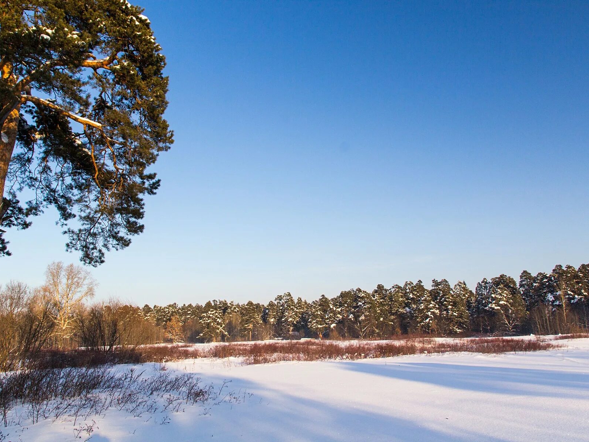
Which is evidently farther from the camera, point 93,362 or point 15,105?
point 93,362

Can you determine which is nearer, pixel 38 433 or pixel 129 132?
pixel 38 433

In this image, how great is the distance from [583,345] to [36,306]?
3971 centimetres

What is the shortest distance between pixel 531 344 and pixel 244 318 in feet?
180

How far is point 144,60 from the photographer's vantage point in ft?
23.5

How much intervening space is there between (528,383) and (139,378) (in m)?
9.94

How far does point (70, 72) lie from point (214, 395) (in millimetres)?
7107

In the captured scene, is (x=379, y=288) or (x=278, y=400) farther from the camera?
(x=379, y=288)

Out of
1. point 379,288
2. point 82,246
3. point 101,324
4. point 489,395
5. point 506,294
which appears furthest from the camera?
point 379,288

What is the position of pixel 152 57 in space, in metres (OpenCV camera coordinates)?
(-3.14, -3.62, 7.15)

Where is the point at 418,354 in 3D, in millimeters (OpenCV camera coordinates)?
(7242, 7819, 19078)

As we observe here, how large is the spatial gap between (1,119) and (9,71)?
0.96m

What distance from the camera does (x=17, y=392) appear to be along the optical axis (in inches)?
227

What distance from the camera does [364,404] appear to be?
5732 mm

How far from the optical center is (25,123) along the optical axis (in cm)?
772

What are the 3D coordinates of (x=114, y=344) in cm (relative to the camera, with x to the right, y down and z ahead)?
(-1048, 722, 1878)

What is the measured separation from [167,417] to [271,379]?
5115 millimetres

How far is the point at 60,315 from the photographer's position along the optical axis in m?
30.1

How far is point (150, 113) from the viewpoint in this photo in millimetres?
7220

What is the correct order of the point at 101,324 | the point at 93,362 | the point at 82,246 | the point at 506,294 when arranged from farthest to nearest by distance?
the point at 506,294, the point at 101,324, the point at 93,362, the point at 82,246

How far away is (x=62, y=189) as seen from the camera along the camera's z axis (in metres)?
8.34

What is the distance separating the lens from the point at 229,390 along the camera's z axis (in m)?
7.73

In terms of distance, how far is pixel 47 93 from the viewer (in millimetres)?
6188
